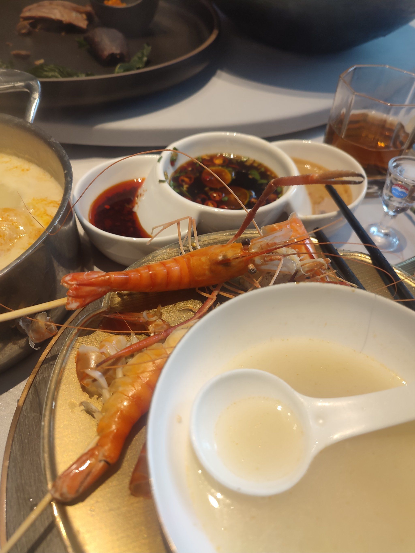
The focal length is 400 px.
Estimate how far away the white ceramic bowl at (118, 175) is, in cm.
29.8
